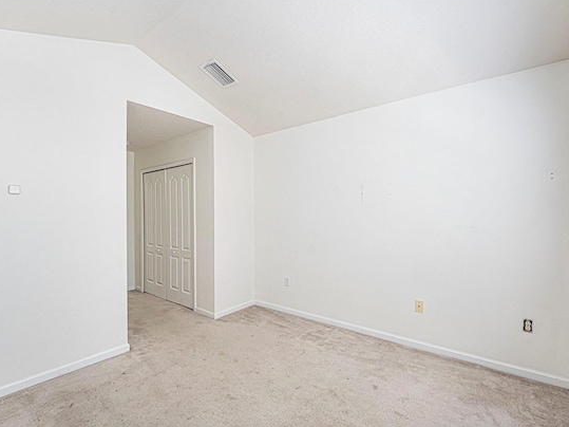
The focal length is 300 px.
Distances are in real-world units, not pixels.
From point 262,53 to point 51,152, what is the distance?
1920 millimetres

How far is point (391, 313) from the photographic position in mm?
3013

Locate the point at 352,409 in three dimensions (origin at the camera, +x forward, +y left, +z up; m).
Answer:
(1.98, -0.44, -1.28)

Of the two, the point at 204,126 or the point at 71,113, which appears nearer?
the point at 71,113

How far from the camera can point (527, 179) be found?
91.6 inches

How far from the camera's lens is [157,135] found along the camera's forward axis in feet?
13.1

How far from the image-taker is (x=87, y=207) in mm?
2562

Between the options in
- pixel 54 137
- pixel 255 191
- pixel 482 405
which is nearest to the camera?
pixel 482 405

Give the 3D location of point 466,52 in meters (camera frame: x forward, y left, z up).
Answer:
(2.28, -1.36, 1.21)

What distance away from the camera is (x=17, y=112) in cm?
222

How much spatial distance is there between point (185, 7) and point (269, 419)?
119 inches

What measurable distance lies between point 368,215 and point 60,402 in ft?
9.64

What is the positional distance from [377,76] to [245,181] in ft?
6.93

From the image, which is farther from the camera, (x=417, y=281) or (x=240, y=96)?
(x=240, y=96)

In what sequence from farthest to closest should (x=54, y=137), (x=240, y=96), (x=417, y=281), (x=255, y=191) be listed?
(x=255, y=191)
(x=240, y=96)
(x=417, y=281)
(x=54, y=137)

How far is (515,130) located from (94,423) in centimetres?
358

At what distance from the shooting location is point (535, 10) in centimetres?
187

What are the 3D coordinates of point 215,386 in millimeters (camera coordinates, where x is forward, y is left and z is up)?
(2242, 508, -1279)

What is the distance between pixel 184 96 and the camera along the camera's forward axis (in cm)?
331

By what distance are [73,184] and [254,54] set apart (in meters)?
1.91

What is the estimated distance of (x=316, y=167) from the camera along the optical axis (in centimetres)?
356

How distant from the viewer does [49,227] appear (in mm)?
2357

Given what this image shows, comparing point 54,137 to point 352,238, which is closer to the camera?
point 54,137
